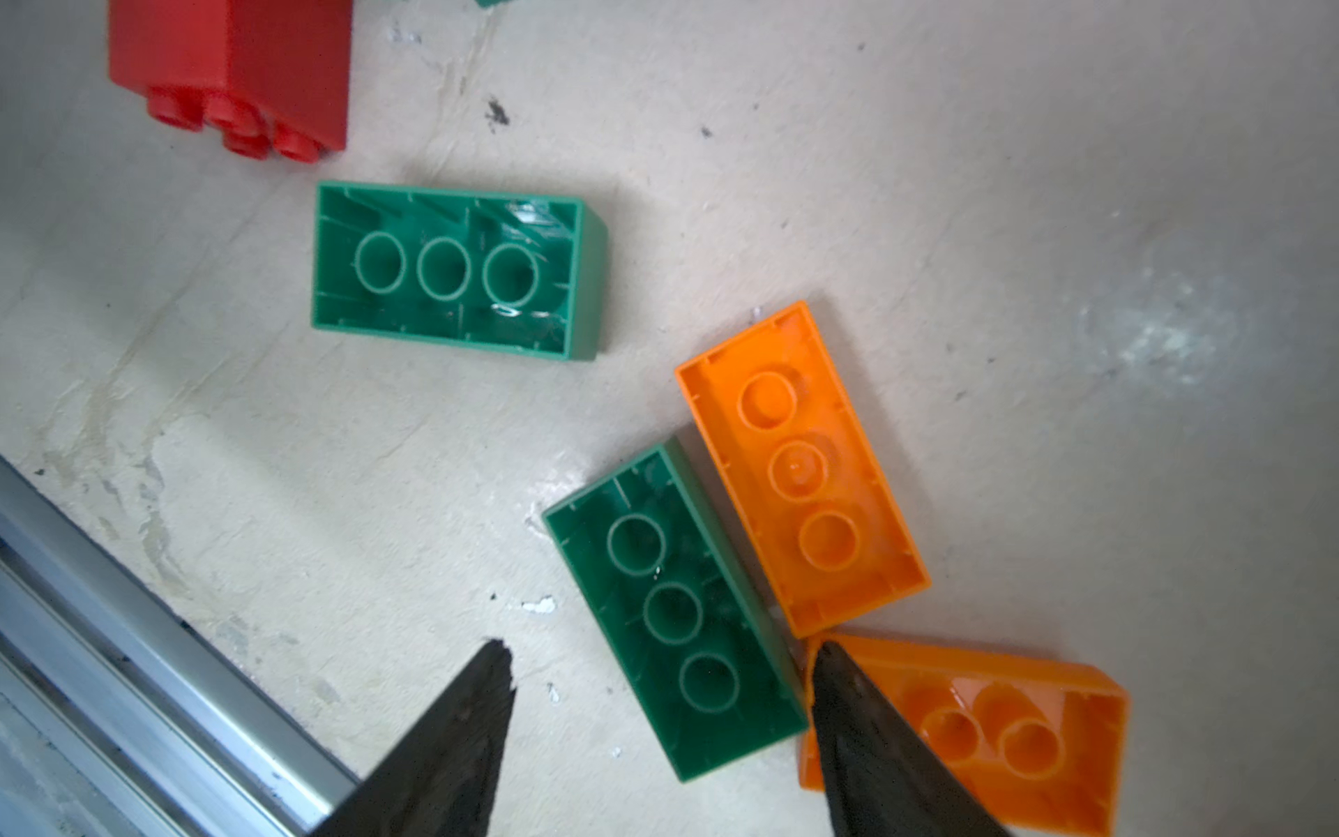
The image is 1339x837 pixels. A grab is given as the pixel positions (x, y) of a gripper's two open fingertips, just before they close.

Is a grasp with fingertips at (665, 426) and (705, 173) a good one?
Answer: No

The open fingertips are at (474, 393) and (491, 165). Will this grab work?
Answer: Yes

